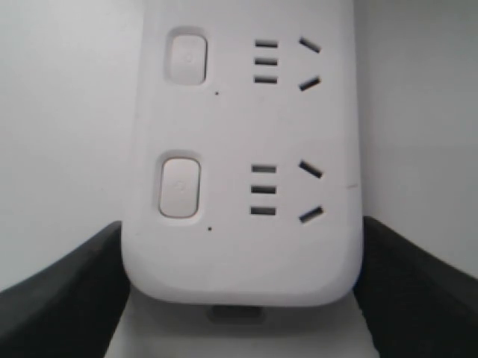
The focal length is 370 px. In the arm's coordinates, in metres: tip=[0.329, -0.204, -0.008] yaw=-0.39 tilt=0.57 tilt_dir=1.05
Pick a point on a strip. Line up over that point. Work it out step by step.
Strip: pixel (246, 148)
Spot straight below the gripper: (242, 260)
Gap right in the picture ≈ -0.002 m
Gap up in the picture ≈ 0.033 m
Picture right, in the arm's axes = (cos(yaw), sin(yaw)) = (cos(-0.39), sin(-0.39)) = (0.925, -0.380)
Picture up, in the arm's axes = (-sin(yaw), cos(yaw)) = (0.380, 0.925)
Move = gap right · picture right + gap up · picture up = -0.002 · (0.925, -0.380) + 0.033 · (0.380, 0.925) = (0.011, 0.031) m
Target = tip + move = (0.329, -0.204) + (0.011, 0.031) = (0.340, -0.173) m
Length of the move = √(0.011² + 0.031²) = 0.033 m
Lined up before moving (within 0.02 m)? 0.033 ≥ 0.02, so no
